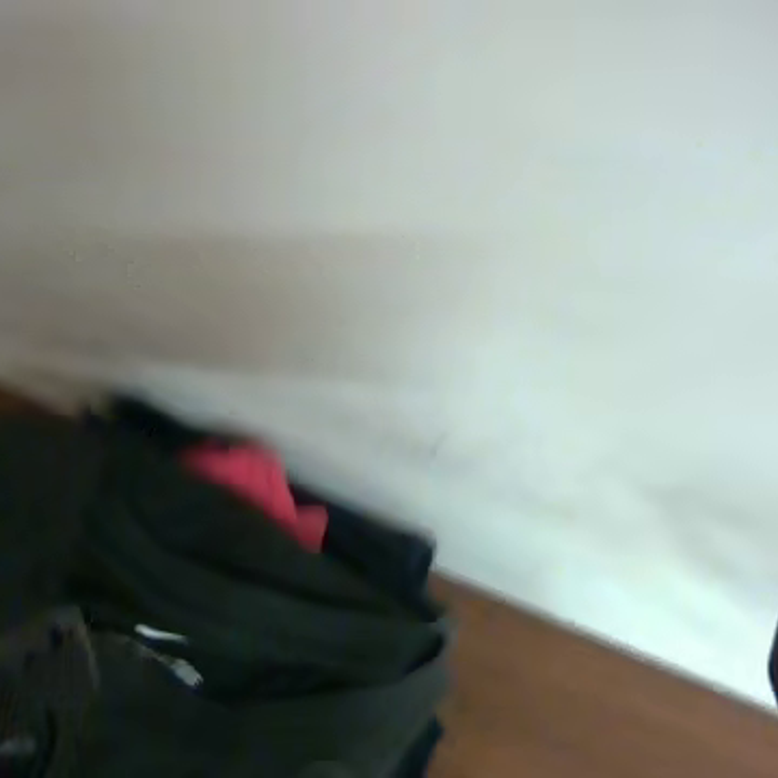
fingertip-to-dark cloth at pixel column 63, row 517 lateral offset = 171 mm left
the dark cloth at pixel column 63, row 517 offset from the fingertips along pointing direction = 190 mm
